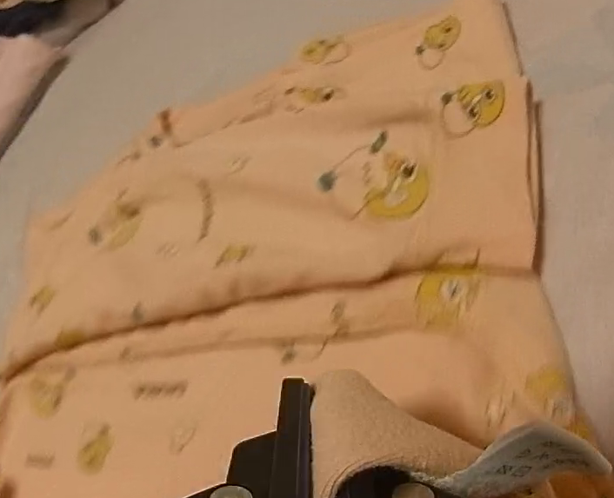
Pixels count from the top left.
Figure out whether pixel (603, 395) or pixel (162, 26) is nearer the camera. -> Pixel (603, 395)
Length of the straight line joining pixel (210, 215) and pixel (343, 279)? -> Approx. 0.094 m
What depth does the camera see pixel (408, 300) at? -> Approx. 0.174 m
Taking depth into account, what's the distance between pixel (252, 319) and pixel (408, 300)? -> Approx. 0.069 m
